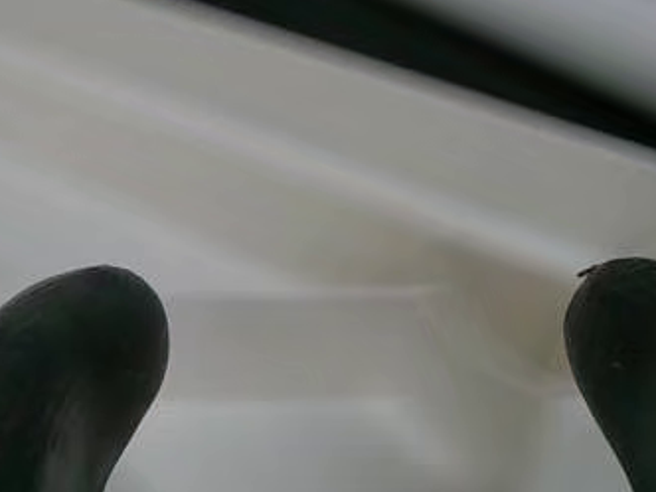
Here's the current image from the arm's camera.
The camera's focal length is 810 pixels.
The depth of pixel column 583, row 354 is 10.0 centimeters.
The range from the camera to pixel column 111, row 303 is 8.9 centimeters.
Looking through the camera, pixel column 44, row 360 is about 7.4 centimeters away.
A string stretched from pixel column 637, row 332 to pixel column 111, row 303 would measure 5.7 centimeters.
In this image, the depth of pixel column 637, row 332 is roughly 8.9 centimeters.
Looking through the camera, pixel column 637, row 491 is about 8.9 centimeters away.
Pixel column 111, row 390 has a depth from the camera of 8.4 centimeters.
